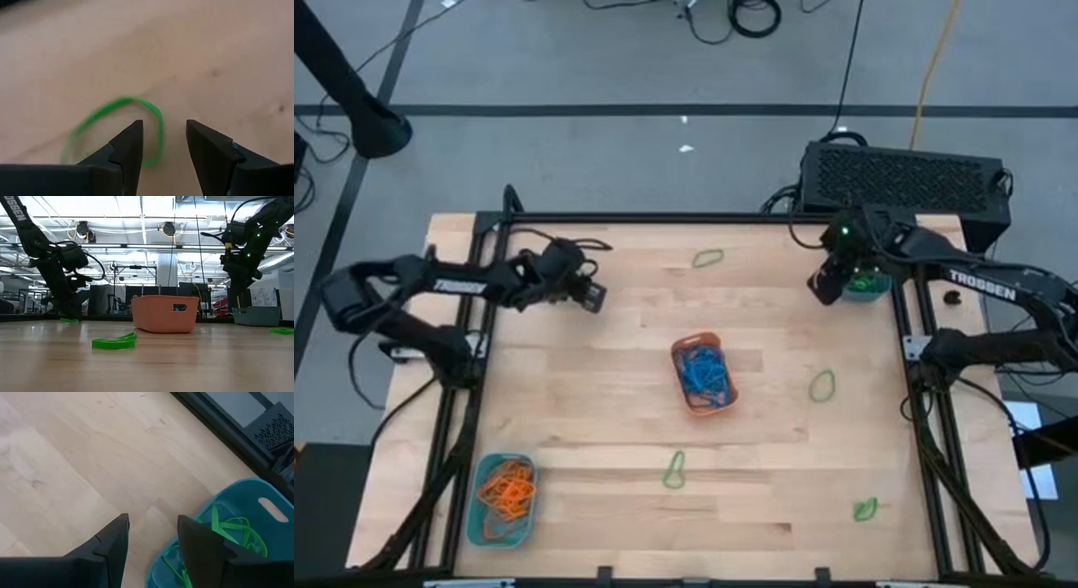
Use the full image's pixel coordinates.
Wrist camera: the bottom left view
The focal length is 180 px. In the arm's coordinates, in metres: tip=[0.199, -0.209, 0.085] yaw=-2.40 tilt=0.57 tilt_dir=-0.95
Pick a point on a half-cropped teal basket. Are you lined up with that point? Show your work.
Half-cropped teal basket: at (276, 503)
Going straight down, the gripper lands at: (141, 524)
Gap right in the picture ≈ 0.124 m
Gap up in the picture ≈ 0.020 m
Picture right, in the arm's axes = (cos(yaw), sin(yaw)) = (cos(-2.40), sin(-2.40)) = (-0.737, -0.675)
Picture up, in the arm's axes = (-sin(yaw), cos(yaw)) = (0.675, -0.737)
Move = gap right · picture right + gap up · picture up = 0.124 · (-0.737, -0.675) + 0.020 · (0.675, -0.737) = (-0.078, -0.098) m
New position = tip + move = (0.199, -0.209) + (-0.078, -0.098) = (0.121, -0.307) m
Distance to move = √((-0.078)² + (-0.098)²) = 0.125 m
Lined up (within 0.02 m)? 0.125 ≥ 0.02, so no
